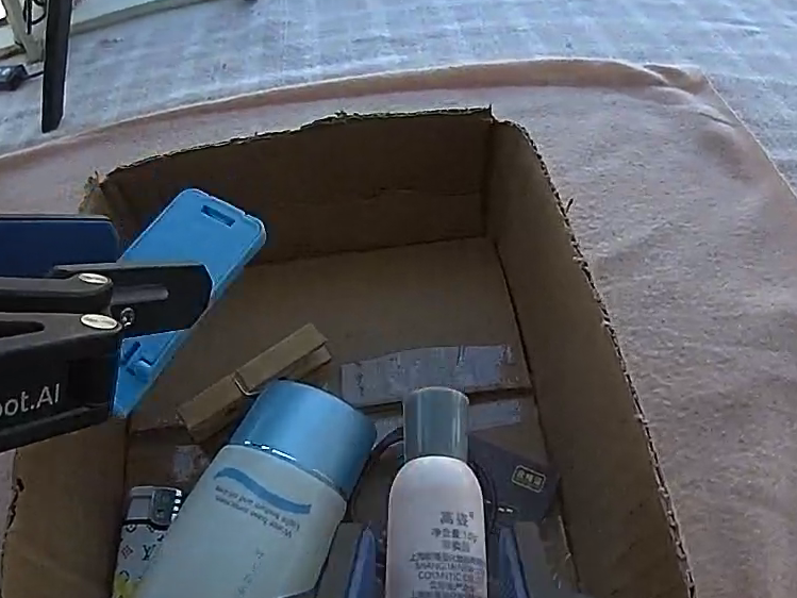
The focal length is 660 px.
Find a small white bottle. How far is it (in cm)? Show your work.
Location: (433, 554)
Edge pixels: (386, 551), (484, 551)
Size in pixels = 484 - 386 = 98 px
Physical size: about 1.7 cm
Depth = focal length * physical size / size in pixels = 660 * 1.7 / 98 = 11.4 cm
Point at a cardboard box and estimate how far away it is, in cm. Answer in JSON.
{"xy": [410, 228], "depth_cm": 27.3}
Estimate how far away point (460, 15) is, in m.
0.418
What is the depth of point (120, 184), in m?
0.232
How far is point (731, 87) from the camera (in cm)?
36.8
